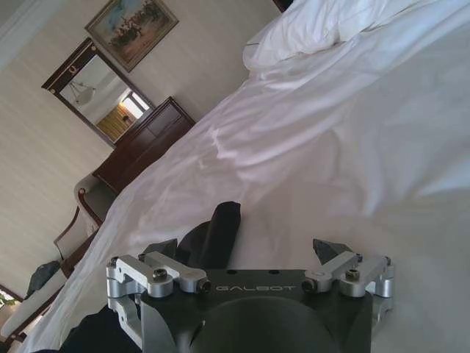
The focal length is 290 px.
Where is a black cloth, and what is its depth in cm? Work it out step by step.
Pixel: (42, 273)
Edge pixels: (27, 290), (55, 261)
Span in pixels = √((55 - 27)² + (290 - 261)²) = 40 px
Actual span ≈ 44.2 cm
Distance = focal length × actual span / span in pixels = 290 × 44.2 / 40 = 320.4 cm
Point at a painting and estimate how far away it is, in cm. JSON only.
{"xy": [128, 27], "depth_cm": 307.4}
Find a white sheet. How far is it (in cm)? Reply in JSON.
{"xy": [341, 143], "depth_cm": 29.4}
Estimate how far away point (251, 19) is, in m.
3.23
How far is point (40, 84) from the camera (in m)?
3.12
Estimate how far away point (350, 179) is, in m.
0.25
